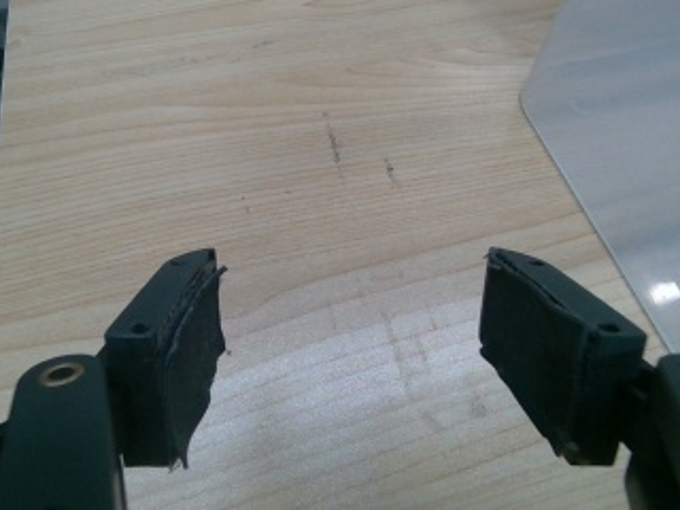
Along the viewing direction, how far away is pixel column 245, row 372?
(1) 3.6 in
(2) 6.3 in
2
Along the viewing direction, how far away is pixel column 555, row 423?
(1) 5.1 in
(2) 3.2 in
2
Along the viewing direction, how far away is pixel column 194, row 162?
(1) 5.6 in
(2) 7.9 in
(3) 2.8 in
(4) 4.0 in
2
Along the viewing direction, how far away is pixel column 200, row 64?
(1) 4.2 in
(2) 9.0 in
2
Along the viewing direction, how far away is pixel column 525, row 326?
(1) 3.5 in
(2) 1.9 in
1
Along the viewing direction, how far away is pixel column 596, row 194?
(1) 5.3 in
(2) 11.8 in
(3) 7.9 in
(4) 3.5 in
3
